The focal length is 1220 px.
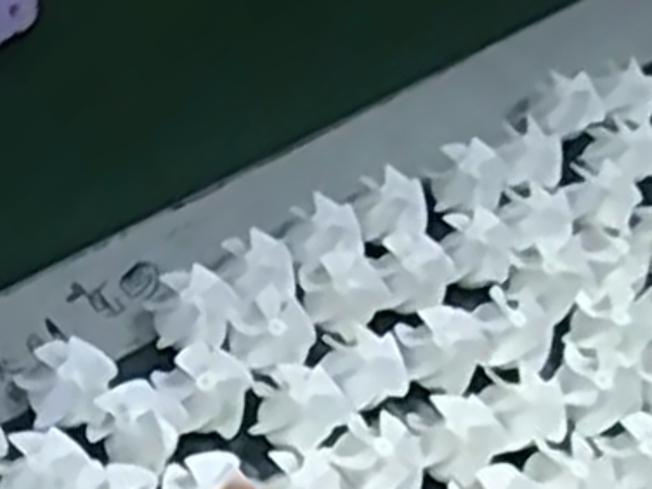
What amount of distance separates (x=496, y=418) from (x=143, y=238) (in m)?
0.15

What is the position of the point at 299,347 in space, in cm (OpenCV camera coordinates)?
(-1.0, 3.7, 44.1)

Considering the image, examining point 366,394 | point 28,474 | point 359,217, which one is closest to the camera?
point 28,474

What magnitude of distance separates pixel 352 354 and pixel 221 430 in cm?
5.5

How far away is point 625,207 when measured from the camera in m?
0.51

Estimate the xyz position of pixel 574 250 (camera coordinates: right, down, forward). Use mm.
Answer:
(95, 2, 483)

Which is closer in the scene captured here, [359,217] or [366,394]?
[366,394]

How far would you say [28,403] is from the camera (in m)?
0.42

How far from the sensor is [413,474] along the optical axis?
1.381 ft

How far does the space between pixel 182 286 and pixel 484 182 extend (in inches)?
5.31

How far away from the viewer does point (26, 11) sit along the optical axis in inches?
20.70

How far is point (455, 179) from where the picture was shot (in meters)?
0.50

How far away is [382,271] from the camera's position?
1.526ft

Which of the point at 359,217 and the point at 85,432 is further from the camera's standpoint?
the point at 359,217

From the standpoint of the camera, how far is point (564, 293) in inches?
18.64

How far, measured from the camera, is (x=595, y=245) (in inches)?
19.15

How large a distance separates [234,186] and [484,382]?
0.13 meters

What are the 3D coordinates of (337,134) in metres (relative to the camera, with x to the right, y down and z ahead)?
(0.004, -0.046, 0.517)

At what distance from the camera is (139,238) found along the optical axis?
18.90 inches

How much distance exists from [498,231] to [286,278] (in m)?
0.09

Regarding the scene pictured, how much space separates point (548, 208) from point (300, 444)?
0.15 m

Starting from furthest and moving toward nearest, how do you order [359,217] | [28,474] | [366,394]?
1. [359,217]
2. [366,394]
3. [28,474]
